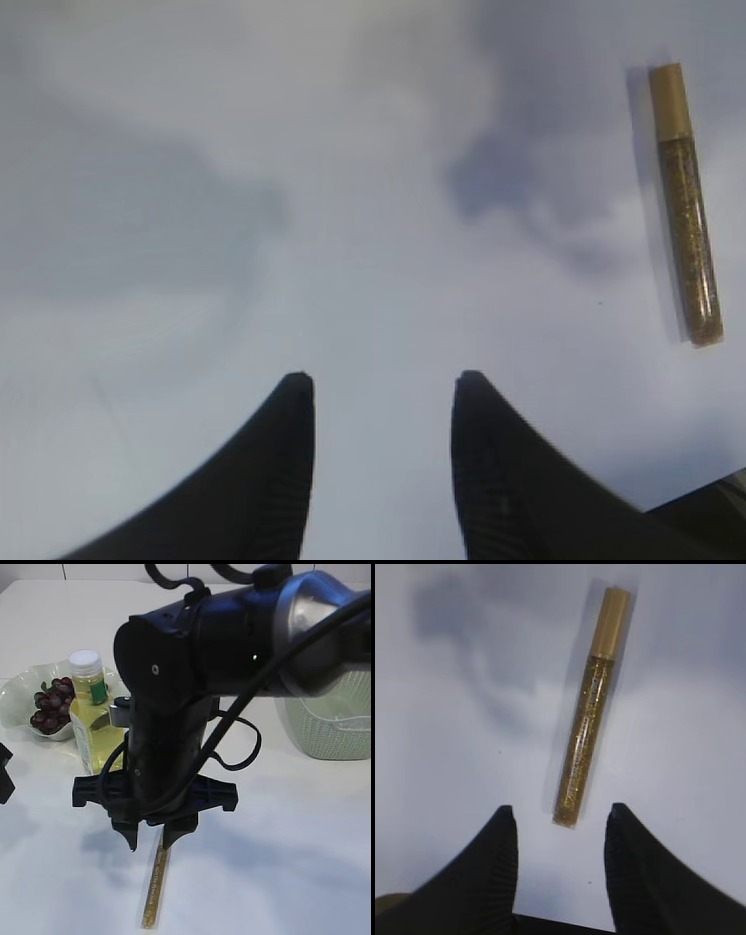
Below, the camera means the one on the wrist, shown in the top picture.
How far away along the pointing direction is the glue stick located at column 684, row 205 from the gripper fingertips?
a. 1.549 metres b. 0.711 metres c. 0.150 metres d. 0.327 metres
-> c.
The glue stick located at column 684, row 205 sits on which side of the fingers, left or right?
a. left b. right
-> b.
